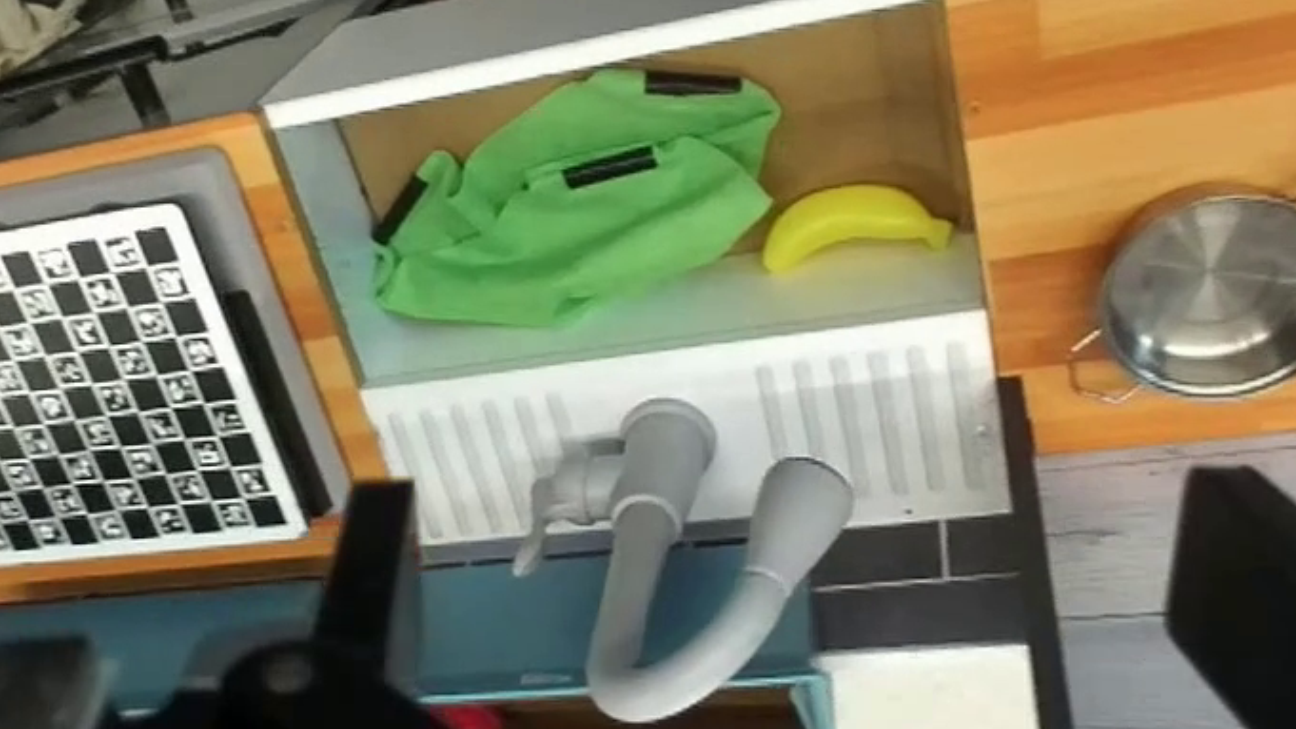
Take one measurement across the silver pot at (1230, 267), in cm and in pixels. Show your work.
True size ≈ 9.5 cm
Edge pixels: (1218, 183), (1229, 396)
Size in the image = √((1229 − 1218)² + (396 − 183)²) = 213 px
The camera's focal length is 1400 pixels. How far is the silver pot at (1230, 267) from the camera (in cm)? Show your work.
Depth = focal length × true size ÷ size in the image = 1400 × 9.5 ÷ 213 = 62.4 cm
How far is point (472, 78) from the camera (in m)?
0.70
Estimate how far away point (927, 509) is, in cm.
71.3
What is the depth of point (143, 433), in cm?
77.1
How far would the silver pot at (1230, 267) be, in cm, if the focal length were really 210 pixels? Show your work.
Depth = focal length × true size ÷ size in the image = 210 × 9.5 ÷ 213 = 9.4 cm
